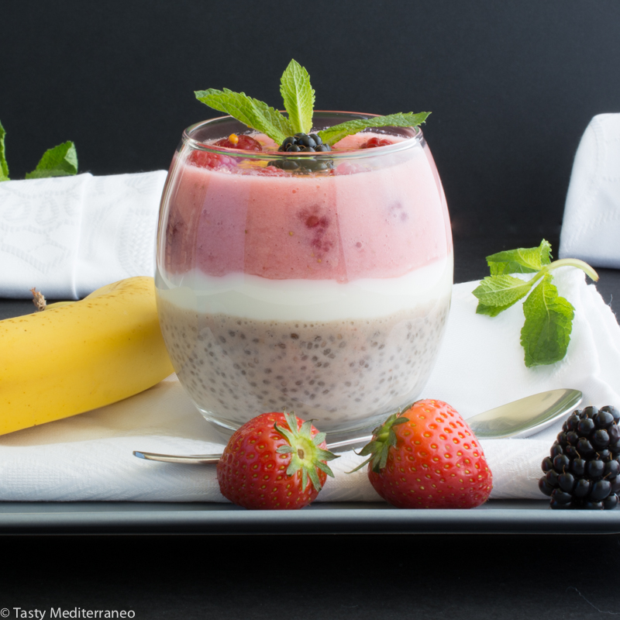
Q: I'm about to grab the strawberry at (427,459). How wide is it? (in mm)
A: 29 mm, roughly.
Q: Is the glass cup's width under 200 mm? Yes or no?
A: Yes.
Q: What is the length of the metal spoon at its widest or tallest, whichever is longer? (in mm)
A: I make the metal spoon about 138 mm.
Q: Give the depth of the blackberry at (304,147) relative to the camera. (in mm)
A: The camera is 319 mm from the blackberry at (304,147).
